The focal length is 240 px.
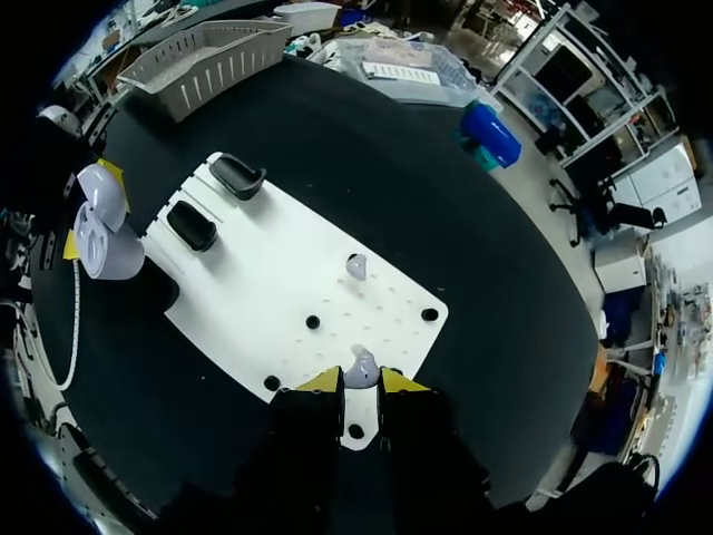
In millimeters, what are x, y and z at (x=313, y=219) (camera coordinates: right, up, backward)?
(-43, 54, -202)

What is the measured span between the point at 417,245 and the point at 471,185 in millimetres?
131

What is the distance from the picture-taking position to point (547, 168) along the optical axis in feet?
5.399

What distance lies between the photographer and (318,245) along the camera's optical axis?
0.648ft

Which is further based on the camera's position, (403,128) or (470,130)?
(470,130)

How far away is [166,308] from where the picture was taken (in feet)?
0.464

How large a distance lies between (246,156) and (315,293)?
0.566ft

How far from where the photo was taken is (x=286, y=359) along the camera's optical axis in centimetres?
17.4

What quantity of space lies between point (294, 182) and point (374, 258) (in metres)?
0.112

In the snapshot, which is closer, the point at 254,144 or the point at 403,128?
the point at 254,144

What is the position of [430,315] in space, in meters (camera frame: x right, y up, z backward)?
(0.061, -0.032, -0.200)

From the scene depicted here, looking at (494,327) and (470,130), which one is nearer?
(494,327)

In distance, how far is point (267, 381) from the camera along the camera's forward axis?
0.525 feet

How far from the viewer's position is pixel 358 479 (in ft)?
0.550

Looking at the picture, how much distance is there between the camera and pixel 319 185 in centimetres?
21.9

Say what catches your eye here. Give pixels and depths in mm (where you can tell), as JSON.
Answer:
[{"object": "stands", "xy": [236, 174], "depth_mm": 167}, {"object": "small pale earbud", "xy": [359, 366]}]

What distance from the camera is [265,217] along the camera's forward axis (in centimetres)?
19.3

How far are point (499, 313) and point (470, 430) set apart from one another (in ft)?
0.451
